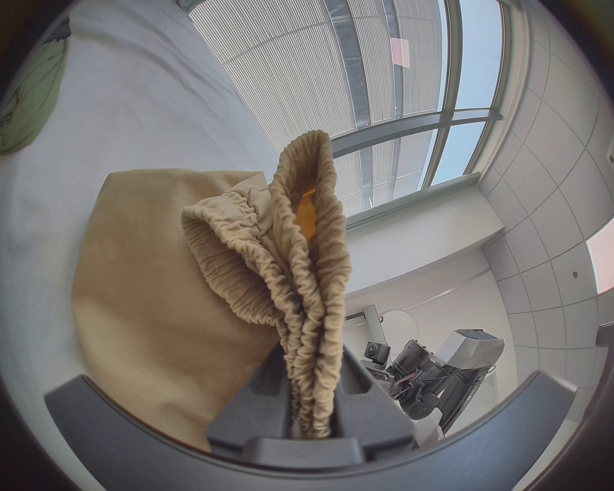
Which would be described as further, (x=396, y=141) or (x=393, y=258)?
(x=393, y=258)

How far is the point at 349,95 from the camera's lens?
921 millimetres

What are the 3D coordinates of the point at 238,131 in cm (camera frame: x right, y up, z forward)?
(-24.0, 40.1, 48.5)

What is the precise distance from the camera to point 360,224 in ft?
6.672

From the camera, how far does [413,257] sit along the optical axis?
1.797 meters

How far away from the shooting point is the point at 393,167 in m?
1.573

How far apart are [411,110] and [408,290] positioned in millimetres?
2373

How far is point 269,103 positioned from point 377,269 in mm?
1939

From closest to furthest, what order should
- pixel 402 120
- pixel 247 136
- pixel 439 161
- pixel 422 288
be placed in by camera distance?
pixel 247 136 < pixel 402 120 < pixel 439 161 < pixel 422 288

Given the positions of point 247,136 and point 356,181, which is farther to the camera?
point 356,181

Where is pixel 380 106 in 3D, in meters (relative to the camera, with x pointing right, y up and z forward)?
(0.589, 1.123, 1.017)

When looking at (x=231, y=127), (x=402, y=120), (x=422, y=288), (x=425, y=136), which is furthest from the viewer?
(x=422, y=288)

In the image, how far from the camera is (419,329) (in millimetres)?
2081

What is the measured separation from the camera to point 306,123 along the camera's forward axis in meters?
1.077

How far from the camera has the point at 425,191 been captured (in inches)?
70.78

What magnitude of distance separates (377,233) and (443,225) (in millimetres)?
916

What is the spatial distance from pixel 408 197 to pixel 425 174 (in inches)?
17.72

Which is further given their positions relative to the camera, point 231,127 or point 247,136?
point 247,136

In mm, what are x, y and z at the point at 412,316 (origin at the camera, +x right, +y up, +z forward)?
(1630, -1087, 2175)

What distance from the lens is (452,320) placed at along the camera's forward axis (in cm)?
193.9

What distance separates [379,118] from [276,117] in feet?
2.818

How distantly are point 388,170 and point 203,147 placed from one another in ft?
5.974

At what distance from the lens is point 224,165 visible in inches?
13.64
